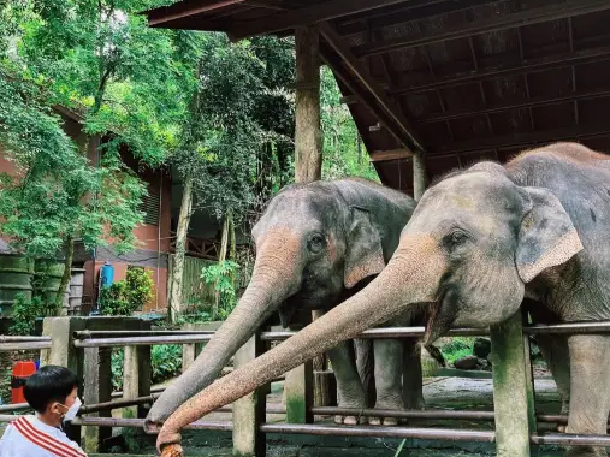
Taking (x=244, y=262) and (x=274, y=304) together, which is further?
(x=244, y=262)

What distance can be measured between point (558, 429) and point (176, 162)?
13.4 meters

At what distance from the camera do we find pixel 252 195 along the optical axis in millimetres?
15604

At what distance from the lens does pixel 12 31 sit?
10665 mm

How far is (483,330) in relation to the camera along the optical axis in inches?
123

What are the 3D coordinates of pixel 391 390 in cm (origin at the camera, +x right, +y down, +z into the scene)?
(67, 126, 447)

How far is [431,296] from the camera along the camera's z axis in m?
2.88

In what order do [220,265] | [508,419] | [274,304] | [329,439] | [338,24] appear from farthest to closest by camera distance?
[220,265]
[338,24]
[329,439]
[274,304]
[508,419]

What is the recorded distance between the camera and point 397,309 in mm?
2786

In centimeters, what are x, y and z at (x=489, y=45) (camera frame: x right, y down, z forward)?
(237, -236, 745)

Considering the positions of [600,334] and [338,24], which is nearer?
[600,334]

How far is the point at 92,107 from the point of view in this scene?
1308 centimetres

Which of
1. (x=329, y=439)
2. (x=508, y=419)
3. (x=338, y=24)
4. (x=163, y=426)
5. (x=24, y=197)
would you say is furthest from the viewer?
(x=24, y=197)

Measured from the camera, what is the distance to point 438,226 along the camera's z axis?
9.79 ft

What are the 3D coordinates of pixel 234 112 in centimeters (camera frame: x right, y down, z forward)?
(-187, -306, 1538)

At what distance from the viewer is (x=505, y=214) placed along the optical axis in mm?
3117

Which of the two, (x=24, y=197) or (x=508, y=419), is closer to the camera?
(x=508, y=419)

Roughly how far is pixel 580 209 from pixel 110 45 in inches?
448

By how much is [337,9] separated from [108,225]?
11.4 meters

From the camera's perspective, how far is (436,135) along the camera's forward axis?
9.53 metres

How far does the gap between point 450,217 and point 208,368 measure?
1.48 m

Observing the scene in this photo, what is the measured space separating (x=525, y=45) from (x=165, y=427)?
6.79 meters

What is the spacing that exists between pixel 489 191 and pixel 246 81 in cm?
1299
